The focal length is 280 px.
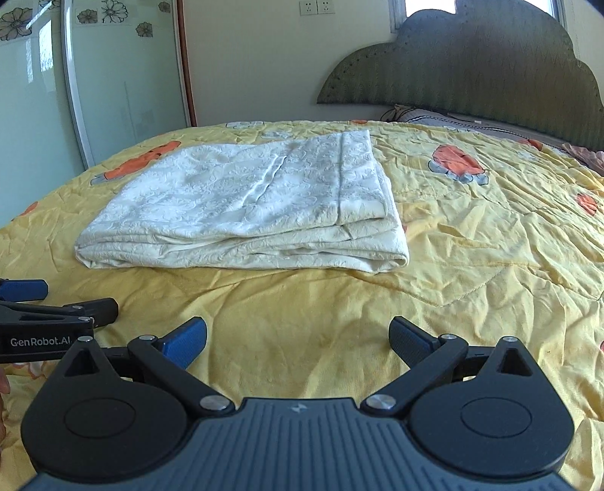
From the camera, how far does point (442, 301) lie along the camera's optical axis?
0.162 m

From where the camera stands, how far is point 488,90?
1018 millimetres

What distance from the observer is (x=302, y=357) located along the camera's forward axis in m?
0.137

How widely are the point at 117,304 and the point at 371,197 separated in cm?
19.5

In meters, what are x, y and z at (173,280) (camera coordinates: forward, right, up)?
(0.188, -0.092, -0.025)

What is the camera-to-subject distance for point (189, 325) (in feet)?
0.373

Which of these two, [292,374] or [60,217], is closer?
[292,374]

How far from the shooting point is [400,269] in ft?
0.619

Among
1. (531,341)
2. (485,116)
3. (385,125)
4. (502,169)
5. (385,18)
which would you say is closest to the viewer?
(531,341)

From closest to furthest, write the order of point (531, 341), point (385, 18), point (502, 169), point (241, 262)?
point (531, 341) → point (241, 262) → point (502, 169) → point (385, 18)

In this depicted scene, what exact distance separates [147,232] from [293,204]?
11.3 cm

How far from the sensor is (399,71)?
3.595ft

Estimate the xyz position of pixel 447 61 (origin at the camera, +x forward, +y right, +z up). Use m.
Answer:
(1.002, 0.689, 0.879)

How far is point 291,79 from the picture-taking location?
1.247 meters

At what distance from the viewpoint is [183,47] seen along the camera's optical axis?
1.172 metres

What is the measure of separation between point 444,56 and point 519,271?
1.326 meters

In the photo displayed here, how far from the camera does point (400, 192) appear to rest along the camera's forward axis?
0.950ft

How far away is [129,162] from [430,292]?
56.5 cm

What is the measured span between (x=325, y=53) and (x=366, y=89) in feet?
0.884

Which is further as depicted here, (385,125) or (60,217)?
(385,125)

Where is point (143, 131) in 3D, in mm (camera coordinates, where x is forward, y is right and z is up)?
(1063, -716, 520)

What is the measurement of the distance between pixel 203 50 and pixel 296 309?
1.604 m

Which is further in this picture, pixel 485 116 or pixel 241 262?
pixel 485 116
